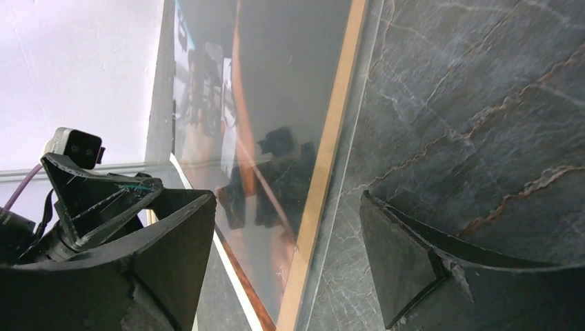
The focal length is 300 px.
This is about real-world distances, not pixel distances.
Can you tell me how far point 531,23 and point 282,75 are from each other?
0.14 m

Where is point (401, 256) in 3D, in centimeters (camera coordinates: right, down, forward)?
(3.6, 2.9, 9.6)

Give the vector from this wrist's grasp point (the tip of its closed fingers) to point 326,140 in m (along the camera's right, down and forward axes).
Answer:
(0.022, -0.032, 0.020)

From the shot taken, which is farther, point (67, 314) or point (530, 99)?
point (530, 99)

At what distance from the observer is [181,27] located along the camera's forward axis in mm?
419

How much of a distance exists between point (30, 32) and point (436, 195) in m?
0.75

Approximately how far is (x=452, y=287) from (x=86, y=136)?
39.1 centimetres

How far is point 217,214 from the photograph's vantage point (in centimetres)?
34.9

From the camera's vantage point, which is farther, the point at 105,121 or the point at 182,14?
the point at 105,121

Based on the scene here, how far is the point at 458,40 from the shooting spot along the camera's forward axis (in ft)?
0.35

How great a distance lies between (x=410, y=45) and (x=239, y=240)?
0.769 feet

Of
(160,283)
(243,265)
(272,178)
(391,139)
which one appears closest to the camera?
(160,283)

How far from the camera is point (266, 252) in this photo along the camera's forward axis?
0.24m

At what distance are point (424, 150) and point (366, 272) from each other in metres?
0.07

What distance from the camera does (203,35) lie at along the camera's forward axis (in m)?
0.34

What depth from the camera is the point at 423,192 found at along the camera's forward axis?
0.409 feet

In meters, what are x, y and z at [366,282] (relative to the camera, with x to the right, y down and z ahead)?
(0.040, 0.061, 0.156)

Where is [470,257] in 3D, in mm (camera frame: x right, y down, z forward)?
(43, 22, 71)

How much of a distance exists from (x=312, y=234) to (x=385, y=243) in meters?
0.08

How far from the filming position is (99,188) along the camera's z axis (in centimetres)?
27.0

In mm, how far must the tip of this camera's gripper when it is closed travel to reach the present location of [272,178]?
79

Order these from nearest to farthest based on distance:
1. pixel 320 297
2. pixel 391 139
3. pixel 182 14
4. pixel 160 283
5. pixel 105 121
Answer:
pixel 160 283
pixel 391 139
pixel 320 297
pixel 182 14
pixel 105 121

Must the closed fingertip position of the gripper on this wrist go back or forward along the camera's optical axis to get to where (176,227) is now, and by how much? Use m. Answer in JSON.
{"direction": "back", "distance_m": 0.051}

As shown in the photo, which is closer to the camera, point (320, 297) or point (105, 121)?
point (320, 297)

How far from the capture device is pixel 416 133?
0.411 feet

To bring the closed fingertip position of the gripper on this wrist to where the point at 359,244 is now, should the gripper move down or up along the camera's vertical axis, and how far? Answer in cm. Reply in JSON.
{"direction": "down", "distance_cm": 2.5}

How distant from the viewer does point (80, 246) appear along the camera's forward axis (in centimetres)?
24.7
